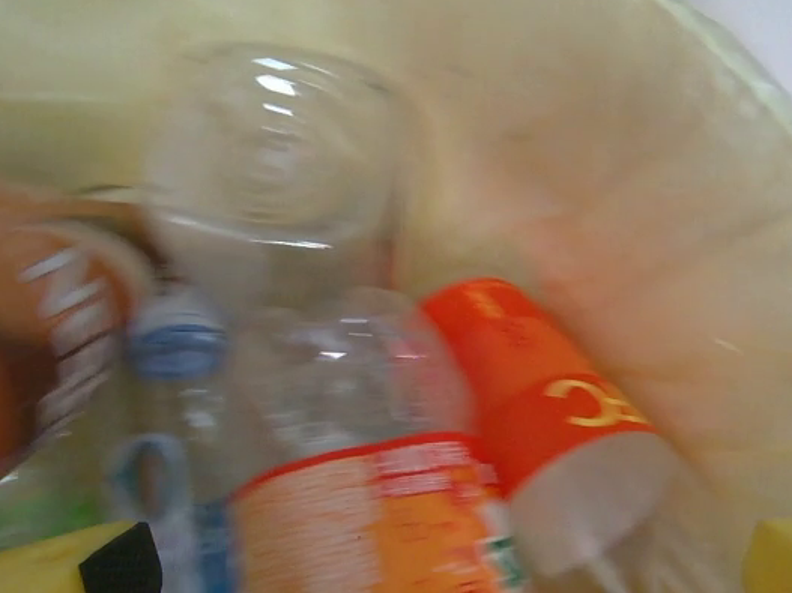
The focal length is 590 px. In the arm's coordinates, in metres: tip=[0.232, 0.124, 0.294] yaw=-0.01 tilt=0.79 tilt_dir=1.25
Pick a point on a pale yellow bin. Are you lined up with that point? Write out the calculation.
Pale yellow bin: pixel (695, 242)
Going straight down, the gripper lands at: (419, 544)
Error right in the picture ~ 0.076 m
Error up in the picture ~ 0.074 m
Picture right, in the arm's axes = (cos(yaw), sin(yaw)) = (cos(-0.01), sin(-0.01)) = (1.000, -0.010)
Picture up, in the arm's axes = (-sin(yaw), cos(yaw)) = (0.010, 1.000)
Move = error right * picture right + error up * picture up = 0.076 * (1.000, -0.010) + 0.074 * (0.010, 1.000) = (0.077, 0.073) m
New position = tip + move = (0.232, 0.124) + (0.077, 0.073) = (0.309, 0.197) m
Length of the move = sqrt(0.077**2 + 0.073**2) = 0.106 m
Lined up (within 0.02 m)? 0.106 >= 0.02, so no
